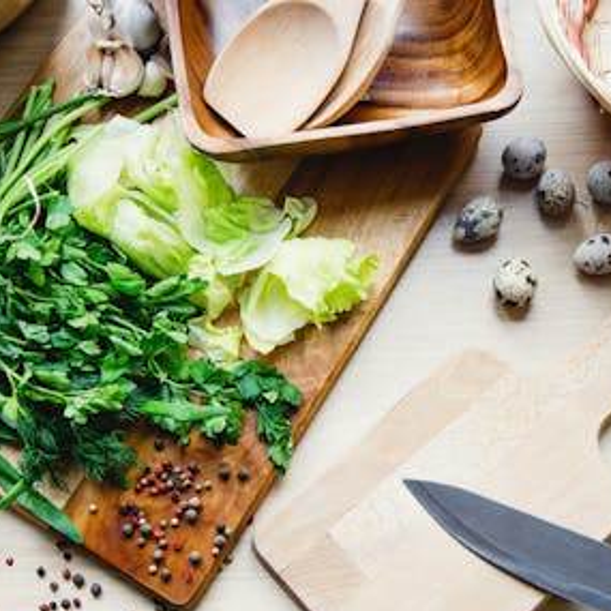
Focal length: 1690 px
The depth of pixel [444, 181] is 45.8 in.
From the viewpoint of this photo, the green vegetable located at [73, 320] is 43.2 in away.
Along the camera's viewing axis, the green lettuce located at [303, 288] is 43.9 in out.
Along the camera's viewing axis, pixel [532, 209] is 46.1 in out.
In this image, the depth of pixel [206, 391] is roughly 44.0 in.
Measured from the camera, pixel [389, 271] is 45.3 in away.
